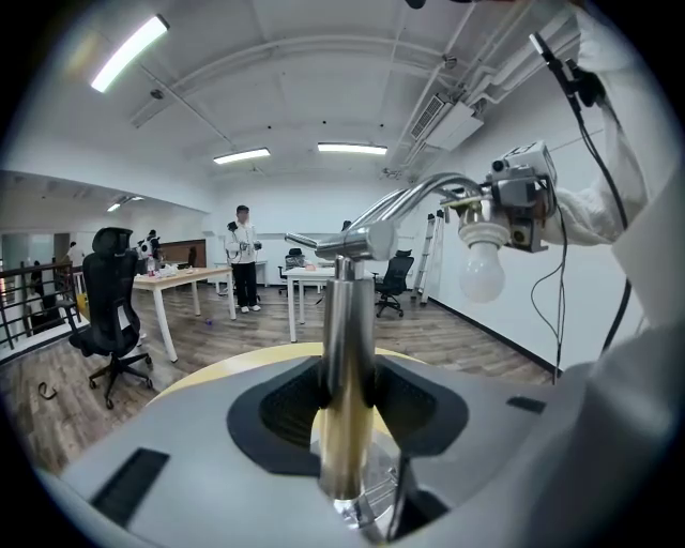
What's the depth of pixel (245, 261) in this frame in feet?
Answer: around 7.5 feet
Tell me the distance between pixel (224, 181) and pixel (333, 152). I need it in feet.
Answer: around 10.9 feet
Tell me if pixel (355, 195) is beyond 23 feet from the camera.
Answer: nope
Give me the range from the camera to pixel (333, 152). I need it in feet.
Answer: around 10.4 feet
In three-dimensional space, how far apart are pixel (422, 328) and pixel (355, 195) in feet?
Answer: around 11.4 feet
